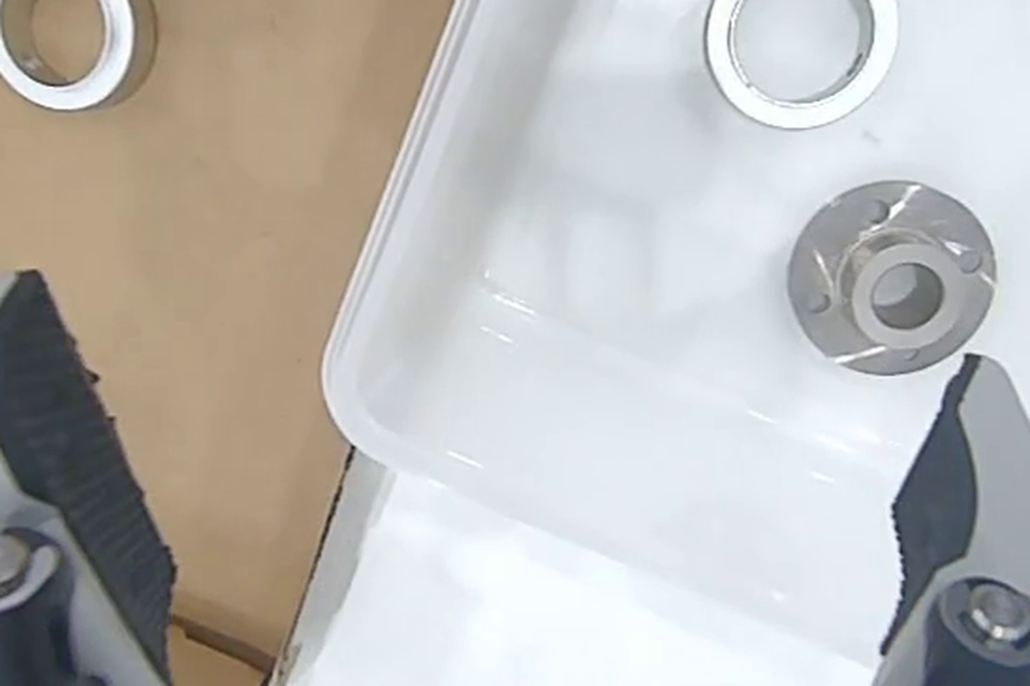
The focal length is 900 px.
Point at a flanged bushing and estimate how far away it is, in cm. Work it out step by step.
Location: (895, 279)
Endpoints: (797, 324), (984, 230)
Span in pixels = √((984 − 797)² + (324 − 230)²) = 209 px
Physical span ≈ 5.5 cm
Depth = focal length × physical span ÷ span in pixels = 900 × 5.5 ÷ 209 = 23.7 cm
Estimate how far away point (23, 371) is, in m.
0.096
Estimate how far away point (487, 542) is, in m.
0.301
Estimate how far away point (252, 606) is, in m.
0.319
